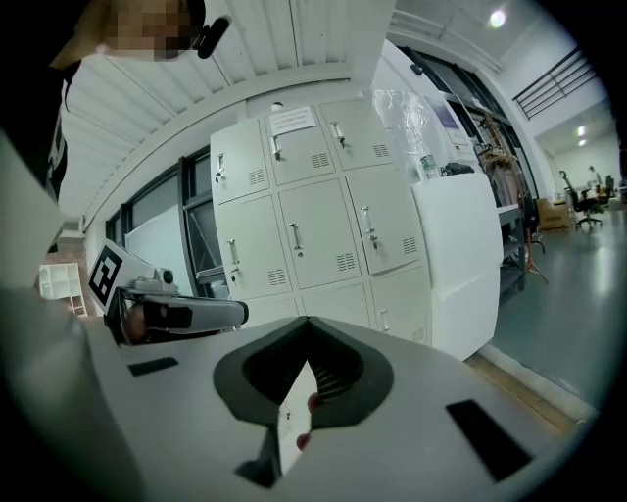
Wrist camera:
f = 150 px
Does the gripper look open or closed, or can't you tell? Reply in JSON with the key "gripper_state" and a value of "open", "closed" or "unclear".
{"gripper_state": "unclear"}
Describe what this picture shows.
A wide-angle view from a gripper camera shows a card-like white piece with dark red marks near the gripper, a bank of pale metal lockers behind it, and a large indoor space to the right with a chair and hanging clothes.
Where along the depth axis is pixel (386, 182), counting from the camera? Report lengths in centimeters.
58
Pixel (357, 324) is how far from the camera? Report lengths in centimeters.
59
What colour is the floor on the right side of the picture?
Grey-green
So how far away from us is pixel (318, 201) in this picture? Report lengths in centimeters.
59
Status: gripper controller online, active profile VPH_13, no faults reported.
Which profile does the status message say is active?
VPH_13
